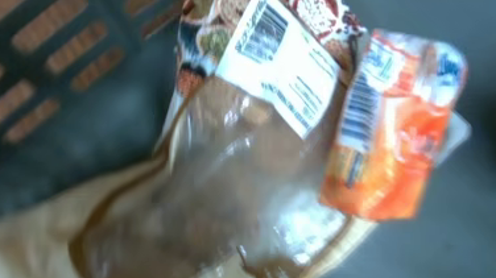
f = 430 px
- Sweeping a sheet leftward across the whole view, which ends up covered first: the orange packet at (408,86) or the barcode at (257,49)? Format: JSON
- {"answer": "the orange packet"}
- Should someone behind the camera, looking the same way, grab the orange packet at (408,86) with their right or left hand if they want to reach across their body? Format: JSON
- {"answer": "left"}
